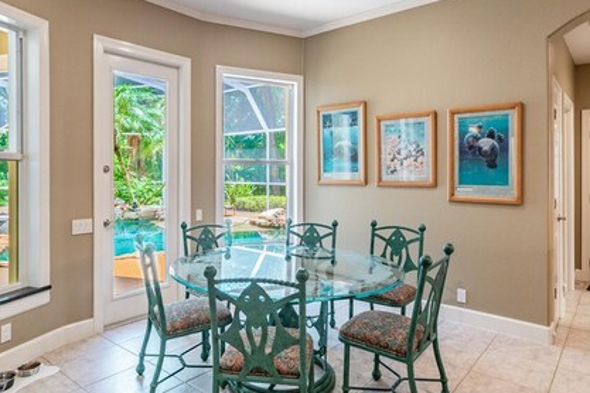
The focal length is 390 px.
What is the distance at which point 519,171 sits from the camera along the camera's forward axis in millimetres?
3178

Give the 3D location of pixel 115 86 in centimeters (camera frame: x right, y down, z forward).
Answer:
(-158, -97, 337)

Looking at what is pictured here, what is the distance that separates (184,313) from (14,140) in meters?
1.78

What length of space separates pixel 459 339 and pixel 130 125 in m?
3.34

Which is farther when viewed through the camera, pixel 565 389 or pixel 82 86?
pixel 82 86

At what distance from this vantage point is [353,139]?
4.21 metres

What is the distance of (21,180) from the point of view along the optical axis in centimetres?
285

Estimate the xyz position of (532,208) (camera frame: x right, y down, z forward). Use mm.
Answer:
(1898, 86, 3163)

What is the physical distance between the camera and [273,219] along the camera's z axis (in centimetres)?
459

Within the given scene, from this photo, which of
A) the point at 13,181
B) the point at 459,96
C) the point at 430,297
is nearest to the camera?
the point at 430,297

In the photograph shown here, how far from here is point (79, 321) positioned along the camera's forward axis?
320 centimetres

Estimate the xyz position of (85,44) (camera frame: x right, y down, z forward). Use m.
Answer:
(-1.69, -1.23, 3.07)

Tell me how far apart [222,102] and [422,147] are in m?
2.07

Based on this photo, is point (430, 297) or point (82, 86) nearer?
point (430, 297)

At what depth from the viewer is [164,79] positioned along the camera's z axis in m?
3.66

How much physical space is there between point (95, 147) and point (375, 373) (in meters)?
2.71

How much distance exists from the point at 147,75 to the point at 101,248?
1.59m

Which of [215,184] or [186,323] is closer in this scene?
[186,323]

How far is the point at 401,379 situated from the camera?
90.9 inches

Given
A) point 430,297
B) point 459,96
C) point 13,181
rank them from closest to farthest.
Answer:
point 430,297
point 13,181
point 459,96

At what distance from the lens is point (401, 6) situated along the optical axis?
3703mm

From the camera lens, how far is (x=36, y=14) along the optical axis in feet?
8.91

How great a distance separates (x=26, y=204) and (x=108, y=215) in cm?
61
